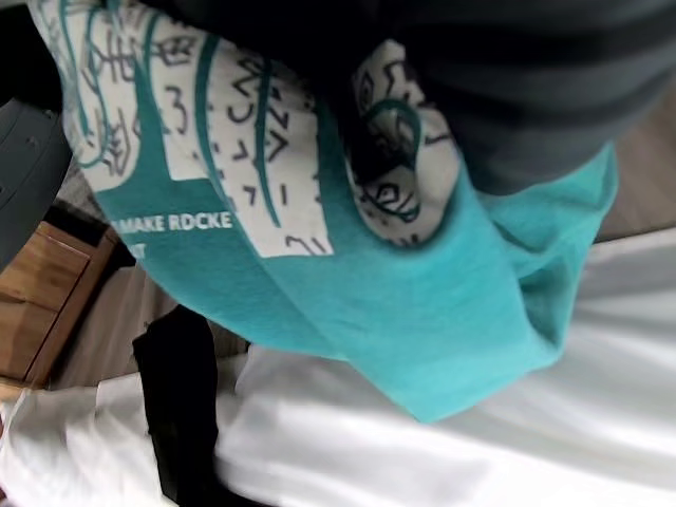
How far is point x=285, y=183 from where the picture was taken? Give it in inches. 2.6 in
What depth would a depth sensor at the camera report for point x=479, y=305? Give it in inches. 3.3 in
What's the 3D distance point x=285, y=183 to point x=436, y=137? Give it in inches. 1.2 in
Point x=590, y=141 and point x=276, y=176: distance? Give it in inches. 2.6 in
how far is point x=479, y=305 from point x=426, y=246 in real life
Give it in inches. 1.1 in
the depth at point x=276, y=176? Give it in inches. 2.6 in
